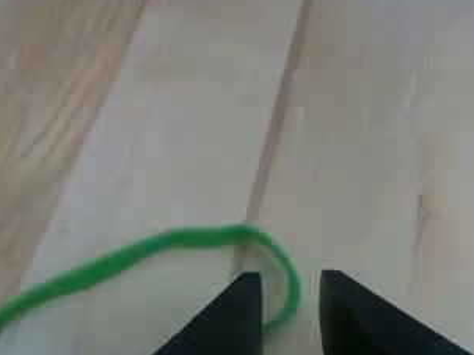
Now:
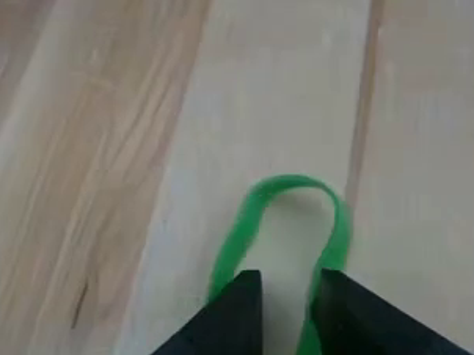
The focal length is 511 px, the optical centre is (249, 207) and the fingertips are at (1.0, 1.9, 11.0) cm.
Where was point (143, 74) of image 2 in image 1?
[59, 86]
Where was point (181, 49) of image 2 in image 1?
[101, 68]
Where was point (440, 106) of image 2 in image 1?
[341, 151]
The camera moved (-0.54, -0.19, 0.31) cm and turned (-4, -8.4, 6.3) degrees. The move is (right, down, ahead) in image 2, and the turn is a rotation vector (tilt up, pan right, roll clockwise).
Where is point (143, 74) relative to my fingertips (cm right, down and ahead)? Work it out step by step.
Match in image 1: (59, 86)
Lens distortion: small
With the camera's turn undone = (59, 86) rotated by (4, 8.4, -6.3) degrees = (124, 71)
Shift in x = 124 − 143 = -19 px
Pixels from centre = 124 − 249 = -125 px
Depth = (focal length × move right − pixels from centre × move ahead) ÷ shift = (511 × (-0.54) − (-125) × 0.31) ÷ (-19) = (-275.94 − (-38.75)) ÷ (-19) = -237.19 ÷ (-19) = 12.5 cm
Right of the camera = (x − centre x) × depth ÷ focal length = (143 − 249) × 12.5 ÷ 511 = -2.6 cm
Down from the camera = (y − centre y) × depth ÷ focal length = (74 − 207) × 12.5 ÷ 511 = -3.3 cm
Offset = (right, down, depth) − fingertips = (-2.6, -3.3, 12.5) − (1.0, 1.9, 11.0) = (-3.6, -5.2, 1.5) cm
Would closing now pinch that exact spot? no
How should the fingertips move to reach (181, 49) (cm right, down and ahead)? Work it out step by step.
Match in image 1: (101, 68)
Lens distortion: small
With the camera's turn undone = (101, 68) rotated by (4, 8.4, -6.3) degrees = (161, 47)
Shift in x = 161 − 181 = -20 px
Pixels from centre = 161 − 249 = -88 px
Depth = (focal length × move right − pixels from centre × move ahead) ÷ shift = (511 × (-0.54) − (-88) × 0.31) ÷ (-20) = (-275.94 − (-27.28)) ÷ (-20) = -248.66 ÷ (-20) = 12.4 cm
Right of the camera = (x − centre x) × depth ÷ focal length = (181 − 249) × 12.4 ÷ 511 = -1.7 cm
Down from the camera = (y − centre y) × depth ÷ focal length = (49 − 207) × 12.4 ÷ 511 = -3.8 cm
Offset = (right, down, depth) − fingertips = (-1.7, -3.8, 12.4) − (1.0, 1.9, 11.0) = (-2.7, -5.7, 1.4) cm
Would closing now pinch that exact spot? no
